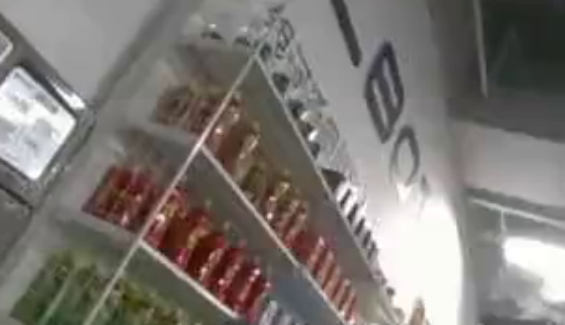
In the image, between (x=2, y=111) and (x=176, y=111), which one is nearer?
(x=2, y=111)

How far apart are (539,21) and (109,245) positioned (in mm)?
4190

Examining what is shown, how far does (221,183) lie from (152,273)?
0.337 metres

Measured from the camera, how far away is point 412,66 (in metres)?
4.021

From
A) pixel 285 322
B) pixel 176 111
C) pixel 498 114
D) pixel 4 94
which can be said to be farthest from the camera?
pixel 498 114

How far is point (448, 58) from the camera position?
4571mm

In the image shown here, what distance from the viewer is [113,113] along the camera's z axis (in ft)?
6.086

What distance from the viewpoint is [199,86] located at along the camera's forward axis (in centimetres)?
196.1

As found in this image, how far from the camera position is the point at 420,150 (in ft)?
15.014

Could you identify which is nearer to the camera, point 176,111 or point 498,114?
point 176,111

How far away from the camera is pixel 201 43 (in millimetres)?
1886

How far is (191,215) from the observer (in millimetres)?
2025

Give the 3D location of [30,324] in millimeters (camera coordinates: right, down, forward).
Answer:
(-664, 432, 1700)

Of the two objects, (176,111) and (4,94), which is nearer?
(4,94)

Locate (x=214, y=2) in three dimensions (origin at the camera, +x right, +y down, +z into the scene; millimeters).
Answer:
(-215, -517, 2068)

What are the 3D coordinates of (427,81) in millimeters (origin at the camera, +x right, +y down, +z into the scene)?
(1037, -575, 4352)

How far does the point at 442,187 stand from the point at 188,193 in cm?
370.2

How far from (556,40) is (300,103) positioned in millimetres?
3599

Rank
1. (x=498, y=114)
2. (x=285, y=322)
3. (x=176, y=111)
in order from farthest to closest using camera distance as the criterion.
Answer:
1. (x=498, y=114)
2. (x=285, y=322)
3. (x=176, y=111)

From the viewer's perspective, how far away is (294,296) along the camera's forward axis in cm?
305.6

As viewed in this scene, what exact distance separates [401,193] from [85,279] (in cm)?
305.9

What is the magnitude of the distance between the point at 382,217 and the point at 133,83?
2.698m

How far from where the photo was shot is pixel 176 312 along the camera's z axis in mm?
2088
